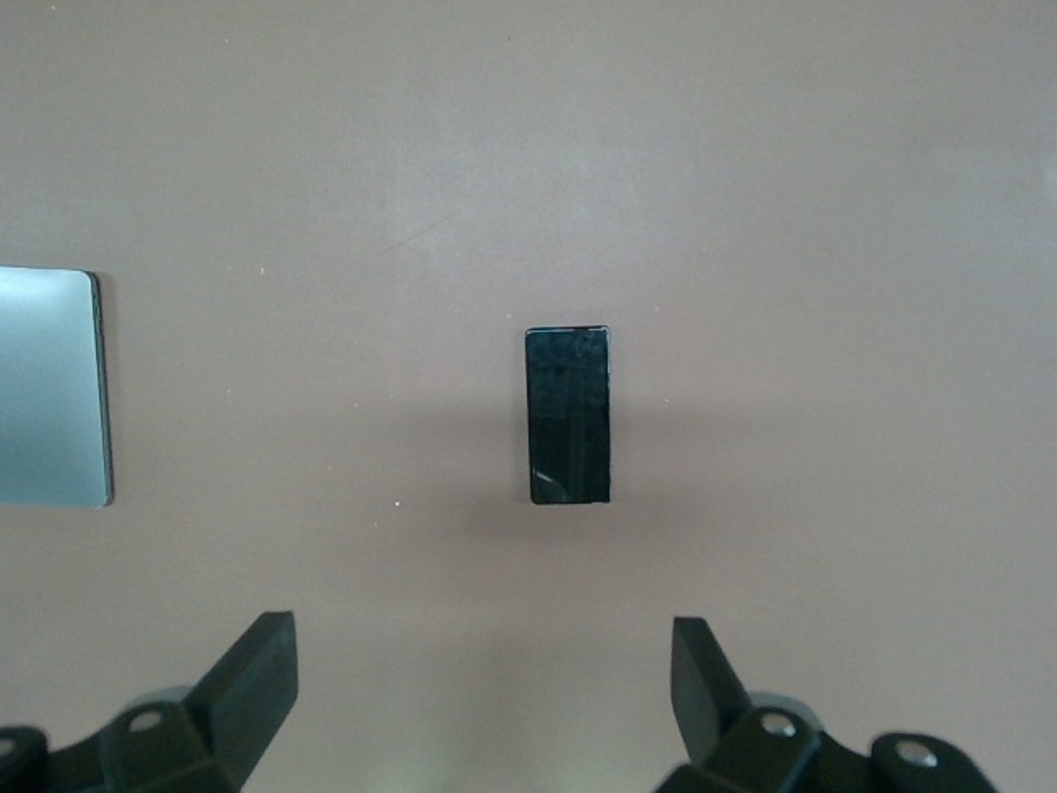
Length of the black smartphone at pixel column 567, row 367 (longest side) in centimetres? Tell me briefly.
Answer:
15.6 centimeters.
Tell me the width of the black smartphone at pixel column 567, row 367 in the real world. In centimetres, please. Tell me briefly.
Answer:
Close to 6.9 centimeters.
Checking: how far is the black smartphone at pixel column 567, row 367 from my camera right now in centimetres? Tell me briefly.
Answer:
About 55.6 centimeters from the camera.
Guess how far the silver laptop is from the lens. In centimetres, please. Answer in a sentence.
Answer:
It's roughly 56.1 centimeters from the lens.
